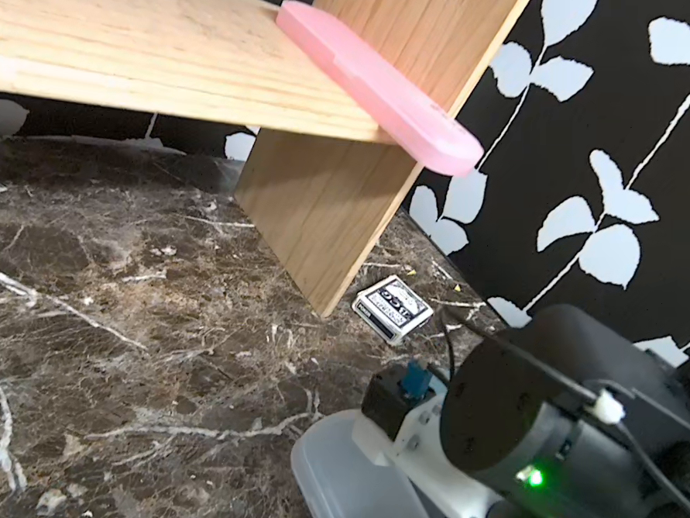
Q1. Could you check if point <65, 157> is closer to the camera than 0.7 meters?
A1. yes

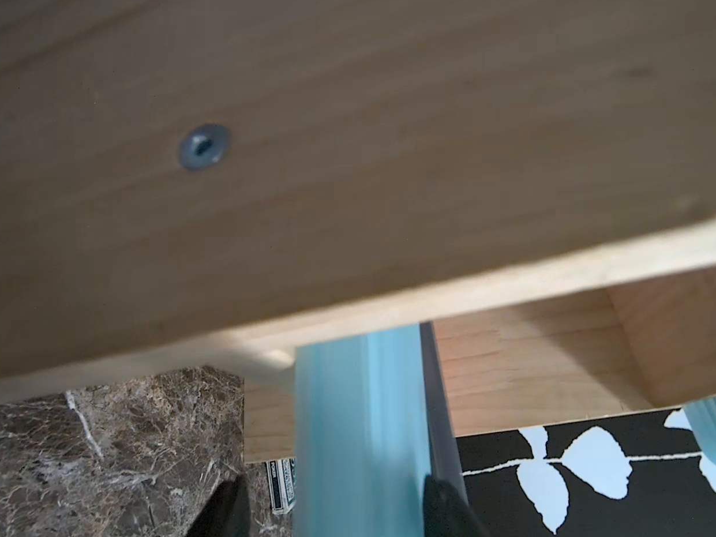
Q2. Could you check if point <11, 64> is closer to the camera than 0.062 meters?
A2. no

